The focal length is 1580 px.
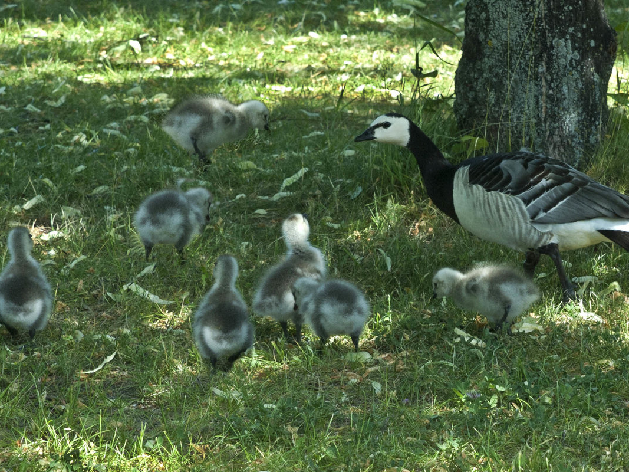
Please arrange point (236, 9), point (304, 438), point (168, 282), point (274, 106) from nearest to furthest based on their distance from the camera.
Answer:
point (304, 438), point (168, 282), point (274, 106), point (236, 9)

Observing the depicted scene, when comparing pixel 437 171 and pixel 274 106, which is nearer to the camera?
pixel 437 171

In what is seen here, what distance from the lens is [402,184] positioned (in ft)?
47.1

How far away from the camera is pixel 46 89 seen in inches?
791

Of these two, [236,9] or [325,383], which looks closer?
[325,383]

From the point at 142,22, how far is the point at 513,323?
15571 mm

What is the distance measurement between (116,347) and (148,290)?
1664 millimetres

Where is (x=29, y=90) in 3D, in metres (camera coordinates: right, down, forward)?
(-3.61, -1.84, 20.00)

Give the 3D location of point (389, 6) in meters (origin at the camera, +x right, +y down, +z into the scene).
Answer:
(1.35, -4.09, 28.17)

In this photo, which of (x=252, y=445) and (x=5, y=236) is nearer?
(x=252, y=445)

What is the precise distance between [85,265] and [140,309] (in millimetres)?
1296

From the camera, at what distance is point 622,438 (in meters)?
8.10

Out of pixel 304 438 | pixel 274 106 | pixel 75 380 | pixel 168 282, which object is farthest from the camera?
pixel 274 106

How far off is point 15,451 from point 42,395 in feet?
3.19

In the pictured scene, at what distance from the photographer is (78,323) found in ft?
36.2

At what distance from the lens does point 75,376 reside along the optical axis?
31.7 ft

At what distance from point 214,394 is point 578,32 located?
573cm

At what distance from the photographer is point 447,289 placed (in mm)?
10969

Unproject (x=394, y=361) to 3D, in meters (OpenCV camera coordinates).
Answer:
(0.51, 0.79, 9.95)

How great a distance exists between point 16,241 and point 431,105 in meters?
5.74

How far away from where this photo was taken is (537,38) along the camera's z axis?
13500 millimetres

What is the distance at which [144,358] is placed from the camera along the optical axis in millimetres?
9985

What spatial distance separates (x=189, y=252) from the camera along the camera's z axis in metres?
13.0
